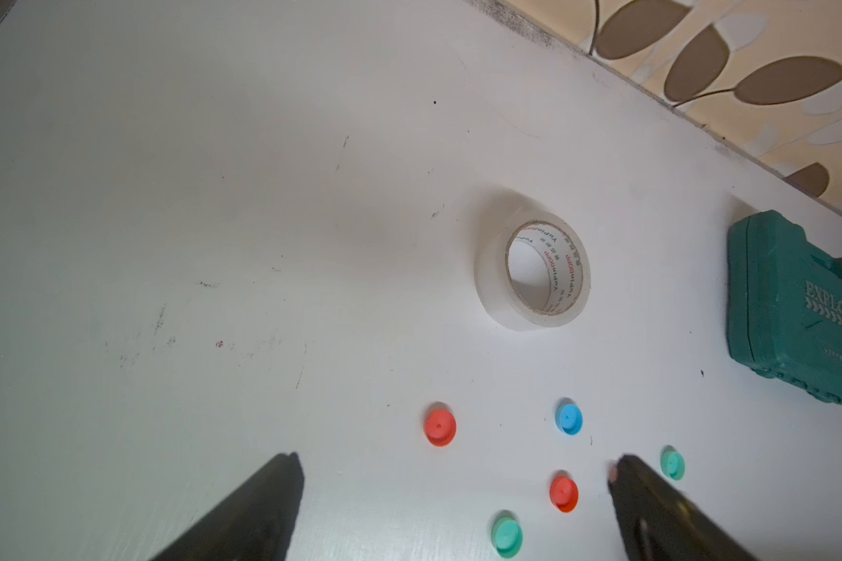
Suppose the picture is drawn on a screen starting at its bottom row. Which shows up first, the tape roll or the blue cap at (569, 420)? the blue cap
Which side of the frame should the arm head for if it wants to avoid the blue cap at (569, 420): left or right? left
